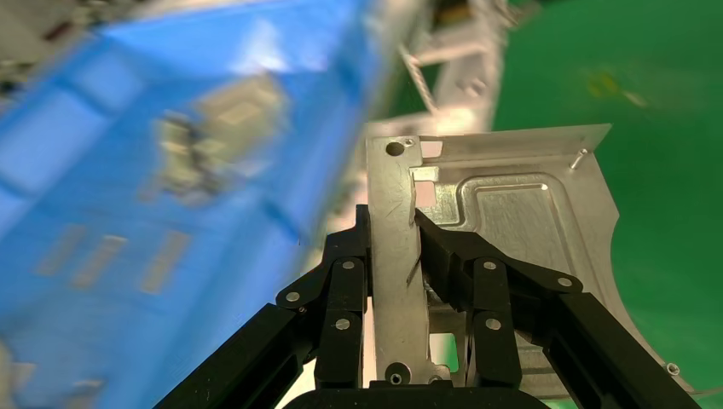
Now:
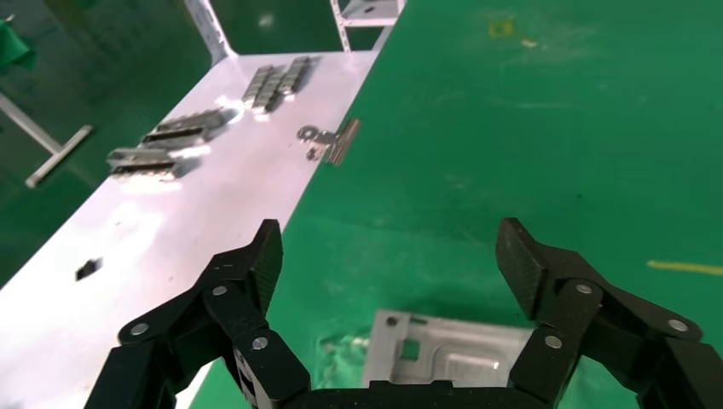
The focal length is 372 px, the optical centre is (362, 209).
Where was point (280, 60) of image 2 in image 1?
[380, 128]
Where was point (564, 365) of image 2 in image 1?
on the gripper
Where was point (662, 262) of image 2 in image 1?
out of view
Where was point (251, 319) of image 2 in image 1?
on the gripper
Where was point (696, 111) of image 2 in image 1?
out of view
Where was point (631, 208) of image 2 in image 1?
out of view
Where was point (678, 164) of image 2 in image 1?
out of view
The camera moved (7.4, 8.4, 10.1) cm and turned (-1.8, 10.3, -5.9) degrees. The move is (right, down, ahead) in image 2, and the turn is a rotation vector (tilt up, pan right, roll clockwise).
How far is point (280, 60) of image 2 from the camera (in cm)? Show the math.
Same point in image 1: (380, 128)
Lens distortion: small
With the camera's turn undone = (380, 128) rotated by (1.8, -10.3, 5.9) degrees = (322, 114)
Disparity in y = 114 - 60 = 54 px
Pixels from centre = 114 - 209 = -95 px
Depth = (focal length · move down - pixels from centre · move ahead) / disparity = (372 · 8.4 - (-95) · 10.1) / 54 = (3124.8 - (-959.5)) / 54 = 4084.3 / 54 = 75.6 cm
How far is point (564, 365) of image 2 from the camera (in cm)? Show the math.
Same point in image 1: it moves with the camera, so can't triangulate
Depth ≈ 8.2 cm
